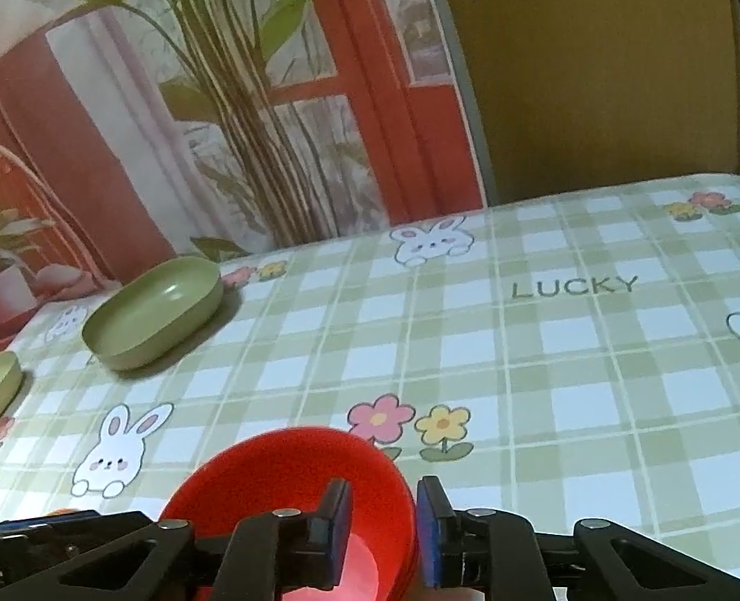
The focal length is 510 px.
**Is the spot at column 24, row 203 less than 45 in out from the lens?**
yes

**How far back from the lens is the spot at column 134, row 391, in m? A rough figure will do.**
Roughly 0.41 m from the viewpoint.

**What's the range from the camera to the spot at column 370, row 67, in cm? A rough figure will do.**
The camera is 48 cm from the spot at column 370, row 67.

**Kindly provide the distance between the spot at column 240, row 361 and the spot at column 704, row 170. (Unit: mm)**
It's about 516 mm.

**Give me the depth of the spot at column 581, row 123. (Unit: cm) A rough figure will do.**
It's roughly 50 cm from the lens.

